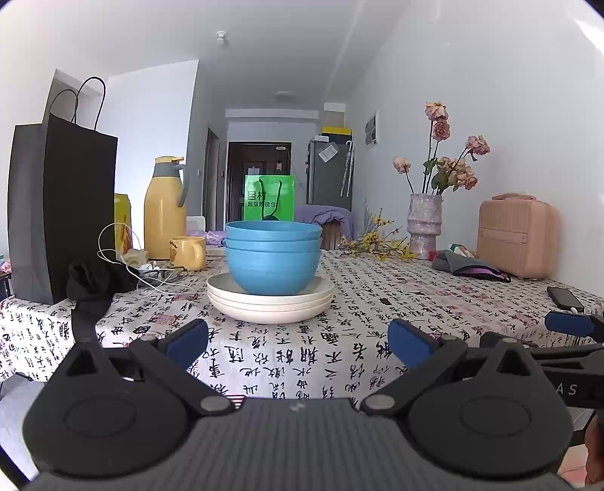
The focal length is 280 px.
- Please tell me the depth of the green paper shopping bag at (269, 197) as seen from the camera. Answer in a sentence.
- It's 0.92 m away.
- Who is nearer to the camera, pixel (162, 104) or pixel (357, 14)? Tell me briefly.
- Pixel (357, 14).
- how far between pixel (162, 104) and the green paper shopping bag at (269, 197)
Tell me briefly.
- Somewhere around 2.76 m.
- For this image, determine the depth of pixel (143, 396). Answer in a sentence.
- Its depth is about 0.05 m.
